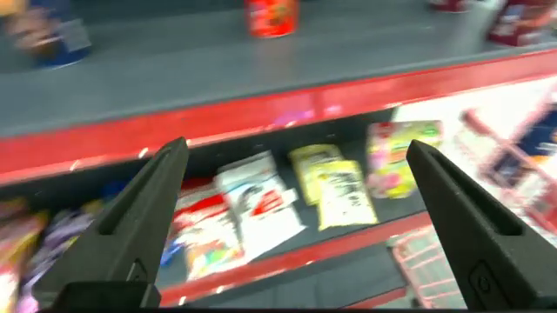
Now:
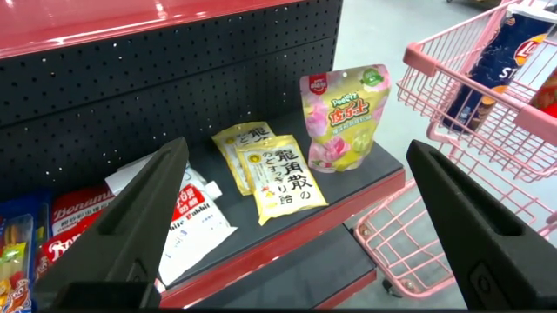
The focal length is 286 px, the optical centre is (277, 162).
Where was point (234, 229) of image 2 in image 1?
[304, 227]
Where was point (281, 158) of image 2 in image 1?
[345, 180]
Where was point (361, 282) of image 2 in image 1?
[390, 295]
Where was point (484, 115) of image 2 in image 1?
[521, 176]
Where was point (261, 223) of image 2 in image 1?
[320, 230]
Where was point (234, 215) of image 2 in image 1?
[305, 216]
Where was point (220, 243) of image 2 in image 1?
[291, 236]
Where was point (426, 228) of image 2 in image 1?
hidden
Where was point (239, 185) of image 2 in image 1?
[306, 196]
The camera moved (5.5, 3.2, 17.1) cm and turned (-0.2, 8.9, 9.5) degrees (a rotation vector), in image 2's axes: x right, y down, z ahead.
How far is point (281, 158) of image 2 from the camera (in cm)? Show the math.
Match in image 1: (345, 180)
Lens distortion: small
With the camera's turn undone = (345, 180) rotated by (0.2, -8.9, -9.5) degrees = (301, 171)
Disparity in x = 301 - 281 = 20 px
Pixels from centre = 301 - 277 = 24 px
Depth = (focal length * move right - pixels from centre * move ahead) / disparity = (286 * 5.5 - 24 * 17.1) / 20 = (1573 - 410.4) / 20 = 1162.6 / 20 = 58.1 cm
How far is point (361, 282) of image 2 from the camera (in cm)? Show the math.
Match in image 1: (390, 295)
Lens distortion: small
With the camera's turn undone = (390, 295) rotated by (0.2, -8.9, -9.5) degrees = (360, 271)
Disparity in y = 271 - 282 = -11 px
Pixels from centre = 271 - 162 = 109 px
Depth = (focal length * move down - pixels from centre * move ahead) / disparity = (286 * 3.2 - 109 * 17.1) / (-11) = (915.2 - 1863.9) / (-11) = -948.7 / (-11) = 86.2 cm
